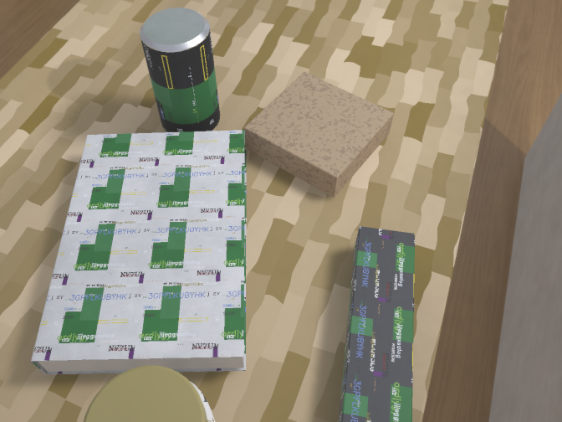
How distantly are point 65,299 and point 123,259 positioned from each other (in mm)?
56

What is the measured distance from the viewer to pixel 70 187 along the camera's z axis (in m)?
0.530

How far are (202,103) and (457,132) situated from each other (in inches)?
10.80

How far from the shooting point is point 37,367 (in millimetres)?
402

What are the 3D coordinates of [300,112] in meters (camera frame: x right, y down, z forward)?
(0.020, -0.102, 0.549)

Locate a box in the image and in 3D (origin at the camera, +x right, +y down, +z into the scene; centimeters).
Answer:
[318,132], at (3.7, -7.9, 53.2)

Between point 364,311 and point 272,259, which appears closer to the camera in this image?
point 364,311

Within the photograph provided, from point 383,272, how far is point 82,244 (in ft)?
0.849

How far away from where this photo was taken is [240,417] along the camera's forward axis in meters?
0.399

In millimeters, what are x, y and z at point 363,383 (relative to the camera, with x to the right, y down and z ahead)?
(59, 124, 381)

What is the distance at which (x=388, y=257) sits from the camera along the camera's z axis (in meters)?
0.443

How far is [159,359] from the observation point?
401mm

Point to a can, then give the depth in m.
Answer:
(181, 69), 0.490 m

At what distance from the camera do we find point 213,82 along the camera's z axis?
533 millimetres

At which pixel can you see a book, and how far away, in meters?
[150,258], 0.445 meters

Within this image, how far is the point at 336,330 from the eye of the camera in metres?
0.442

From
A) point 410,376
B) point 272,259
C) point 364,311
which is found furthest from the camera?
point 272,259

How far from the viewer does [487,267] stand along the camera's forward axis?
4.482ft

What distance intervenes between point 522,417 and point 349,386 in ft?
2.386
